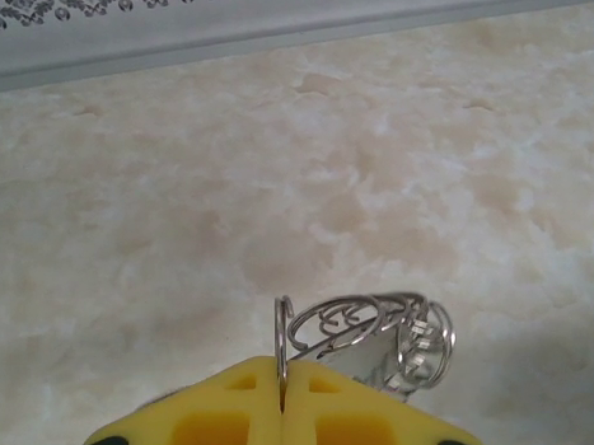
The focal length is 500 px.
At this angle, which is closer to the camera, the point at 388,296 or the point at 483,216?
the point at 388,296

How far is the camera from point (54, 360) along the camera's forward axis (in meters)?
0.353

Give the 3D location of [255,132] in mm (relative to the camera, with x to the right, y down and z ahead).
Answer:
(-38, -82, 453)

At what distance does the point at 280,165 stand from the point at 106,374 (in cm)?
21.5

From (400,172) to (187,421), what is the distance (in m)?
0.387

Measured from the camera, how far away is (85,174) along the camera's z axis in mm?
428

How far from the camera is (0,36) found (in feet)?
1.526

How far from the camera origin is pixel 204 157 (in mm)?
439

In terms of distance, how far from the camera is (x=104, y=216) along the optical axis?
1.341ft

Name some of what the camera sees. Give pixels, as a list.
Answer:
- keyring (377, 331)

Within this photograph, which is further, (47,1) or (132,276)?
(47,1)

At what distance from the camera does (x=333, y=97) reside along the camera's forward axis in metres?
0.475

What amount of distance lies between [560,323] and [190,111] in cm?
35.5

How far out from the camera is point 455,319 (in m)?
0.376

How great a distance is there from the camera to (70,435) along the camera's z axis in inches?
13.04

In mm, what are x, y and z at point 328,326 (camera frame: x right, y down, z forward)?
(24, 78, 381)

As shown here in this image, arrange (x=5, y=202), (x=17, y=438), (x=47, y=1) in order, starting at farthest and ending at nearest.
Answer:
(x=47, y=1) > (x=5, y=202) > (x=17, y=438)

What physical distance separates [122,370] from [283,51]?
1.098ft
